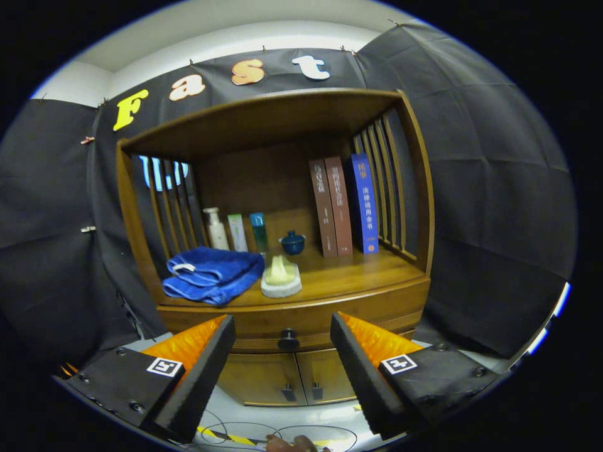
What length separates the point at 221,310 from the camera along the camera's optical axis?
305mm

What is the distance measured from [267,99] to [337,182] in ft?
0.886

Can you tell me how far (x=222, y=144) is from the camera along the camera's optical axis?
1.503 ft

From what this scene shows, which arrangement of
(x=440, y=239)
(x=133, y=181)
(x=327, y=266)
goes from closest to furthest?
(x=133, y=181), (x=327, y=266), (x=440, y=239)

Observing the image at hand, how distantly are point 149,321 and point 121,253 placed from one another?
58.1 cm

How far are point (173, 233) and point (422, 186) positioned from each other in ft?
1.781

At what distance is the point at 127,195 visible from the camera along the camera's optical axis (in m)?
0.279

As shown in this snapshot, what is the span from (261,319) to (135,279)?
114.7cm

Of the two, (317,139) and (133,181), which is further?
(317,139)

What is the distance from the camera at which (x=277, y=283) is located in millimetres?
339

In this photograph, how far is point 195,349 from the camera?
3.06 inches

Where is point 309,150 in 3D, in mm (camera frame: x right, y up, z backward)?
(31, 270, -607)

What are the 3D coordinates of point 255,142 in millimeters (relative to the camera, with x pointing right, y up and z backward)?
(-122, 265, -515)

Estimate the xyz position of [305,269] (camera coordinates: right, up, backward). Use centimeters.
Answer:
(1.0, -11.0, -44.5)

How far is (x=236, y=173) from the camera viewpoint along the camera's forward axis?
0.612 meters

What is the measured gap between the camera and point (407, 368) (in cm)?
5.4

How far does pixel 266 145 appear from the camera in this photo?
1.886 ft

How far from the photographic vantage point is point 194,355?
2.86 inches

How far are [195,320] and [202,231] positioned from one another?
35.7 centimetres

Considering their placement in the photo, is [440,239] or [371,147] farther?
[440,239]

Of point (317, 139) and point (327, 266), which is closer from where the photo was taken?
point (327, 266)

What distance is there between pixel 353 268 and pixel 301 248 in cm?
17.5

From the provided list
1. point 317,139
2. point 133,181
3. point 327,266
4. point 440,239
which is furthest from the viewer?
point 440,239
